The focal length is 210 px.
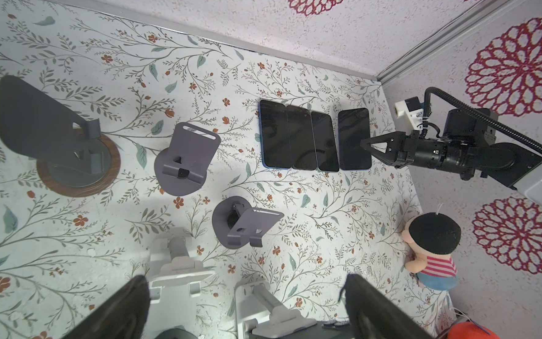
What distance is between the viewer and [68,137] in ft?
0.668

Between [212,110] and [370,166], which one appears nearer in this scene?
[212,110]

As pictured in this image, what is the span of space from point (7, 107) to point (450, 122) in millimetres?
669

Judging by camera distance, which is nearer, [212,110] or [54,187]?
[54,187]

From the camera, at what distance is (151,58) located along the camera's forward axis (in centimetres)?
36.0

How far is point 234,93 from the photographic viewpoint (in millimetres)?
436

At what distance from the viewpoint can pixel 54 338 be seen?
21.4 centimetres

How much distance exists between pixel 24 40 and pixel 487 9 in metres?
0.996

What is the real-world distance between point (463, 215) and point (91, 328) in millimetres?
861

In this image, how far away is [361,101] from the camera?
0.681m

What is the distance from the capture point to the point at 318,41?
595 mm

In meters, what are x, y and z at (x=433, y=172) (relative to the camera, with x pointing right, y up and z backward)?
(0.511, -0.010, -0.715)

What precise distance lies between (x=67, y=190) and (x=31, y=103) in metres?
0.126

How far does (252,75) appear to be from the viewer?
1.563ft

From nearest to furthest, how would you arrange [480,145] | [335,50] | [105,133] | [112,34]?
[105,133] < [112,34] < [480,145] < [335,50]

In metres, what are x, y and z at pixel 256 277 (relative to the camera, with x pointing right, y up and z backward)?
(-0.029, -0.177, -0.359)

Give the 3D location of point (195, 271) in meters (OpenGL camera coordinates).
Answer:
(-0.081, -0.100, -0.210)

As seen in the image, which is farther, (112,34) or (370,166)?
(370,166)

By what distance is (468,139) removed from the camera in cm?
45.1

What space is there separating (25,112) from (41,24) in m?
0.246

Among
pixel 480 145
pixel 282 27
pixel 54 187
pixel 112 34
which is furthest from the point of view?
pixel 282 27

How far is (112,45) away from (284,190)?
0.402 m

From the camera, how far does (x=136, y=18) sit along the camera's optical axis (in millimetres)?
367
